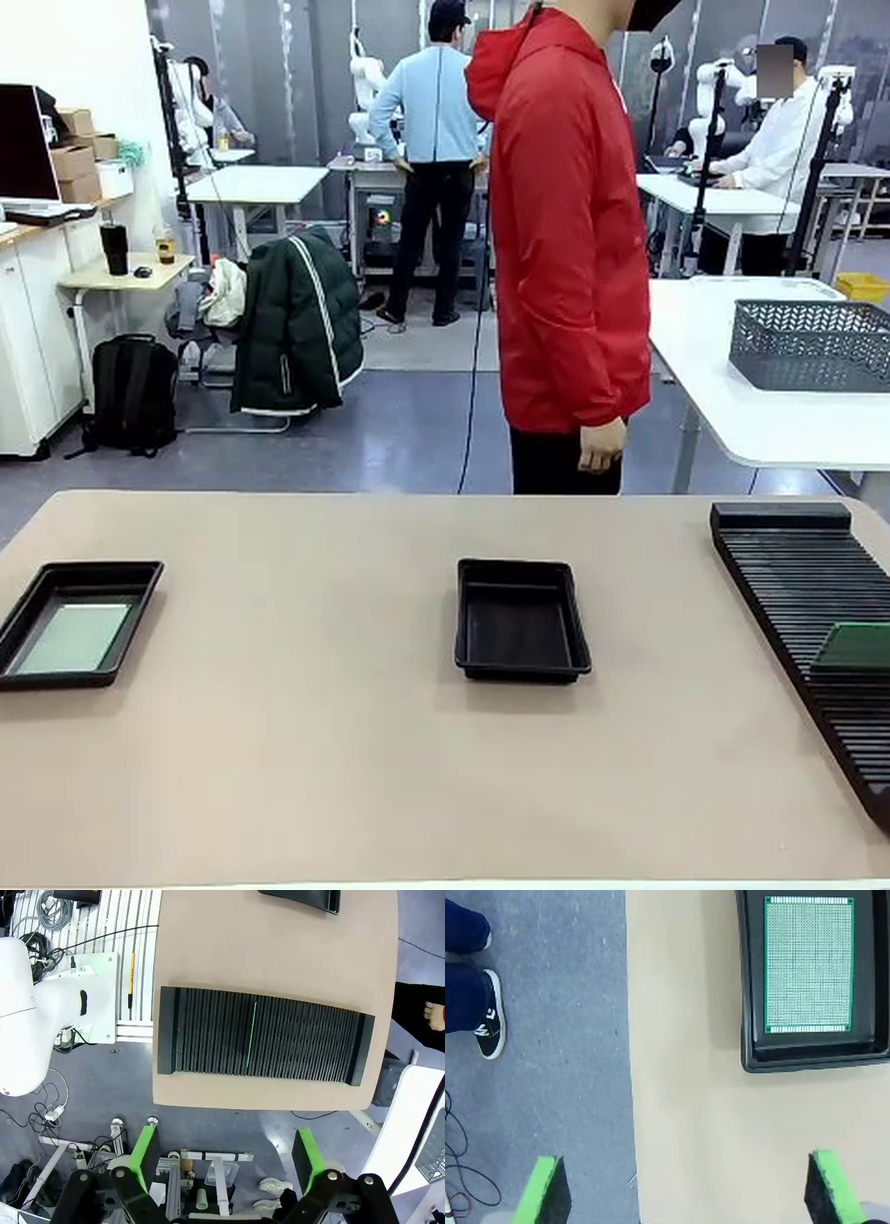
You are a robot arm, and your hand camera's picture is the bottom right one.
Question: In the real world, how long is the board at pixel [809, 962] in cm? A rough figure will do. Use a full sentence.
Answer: The span of the board at pixel [809, 962] along its longest direction is 12 centimetres.

